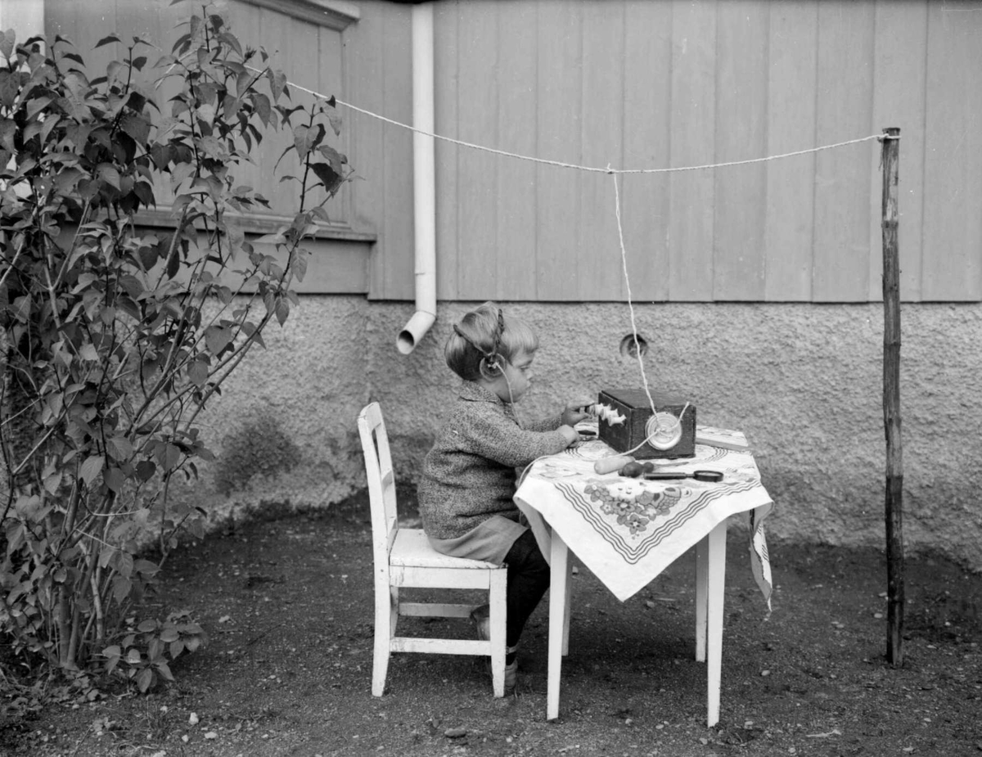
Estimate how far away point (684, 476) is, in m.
2.72
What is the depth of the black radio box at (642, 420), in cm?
291.4
